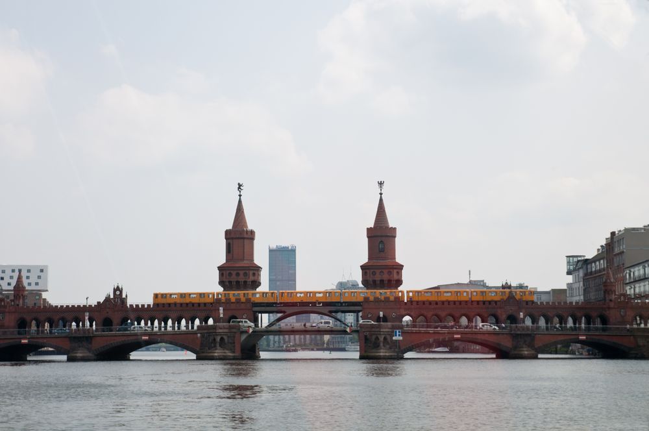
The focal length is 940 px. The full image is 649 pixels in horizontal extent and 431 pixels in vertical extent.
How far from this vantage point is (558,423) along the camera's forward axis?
61375 mm

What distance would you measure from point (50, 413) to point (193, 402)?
37.4 ft

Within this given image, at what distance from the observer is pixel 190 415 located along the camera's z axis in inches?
2589

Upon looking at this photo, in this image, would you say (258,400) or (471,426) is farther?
(258,400)

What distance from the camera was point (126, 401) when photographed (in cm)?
7631

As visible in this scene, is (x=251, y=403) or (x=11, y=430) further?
(x=251, y=403)

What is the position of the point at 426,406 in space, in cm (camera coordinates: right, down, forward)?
(772, 1447, 7162)

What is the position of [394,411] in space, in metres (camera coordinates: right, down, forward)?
(5.10, 14.21, 68.25)

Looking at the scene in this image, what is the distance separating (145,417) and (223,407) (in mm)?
7133

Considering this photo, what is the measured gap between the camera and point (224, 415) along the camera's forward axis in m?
65.3

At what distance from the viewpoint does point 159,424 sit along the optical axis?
61031mm

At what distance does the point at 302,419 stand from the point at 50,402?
23.9 m

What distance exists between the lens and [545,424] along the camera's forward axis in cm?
6078

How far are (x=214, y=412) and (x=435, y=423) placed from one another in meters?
16.2

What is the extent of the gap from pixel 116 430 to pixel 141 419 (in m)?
5.58

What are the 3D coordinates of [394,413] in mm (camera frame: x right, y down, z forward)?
(5015, 14119, 67125)

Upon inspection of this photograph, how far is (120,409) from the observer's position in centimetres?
7038

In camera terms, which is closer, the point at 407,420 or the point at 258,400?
the point at 407,420

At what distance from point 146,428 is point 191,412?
865 centimetres

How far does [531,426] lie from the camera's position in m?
60.0

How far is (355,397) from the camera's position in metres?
78.3
